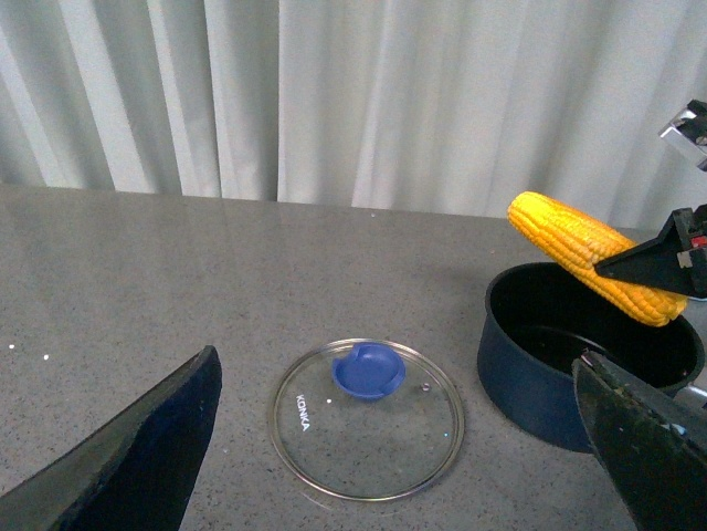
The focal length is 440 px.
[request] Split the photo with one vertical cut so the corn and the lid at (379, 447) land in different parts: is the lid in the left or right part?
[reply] Left
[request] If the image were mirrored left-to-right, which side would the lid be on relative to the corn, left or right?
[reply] Right
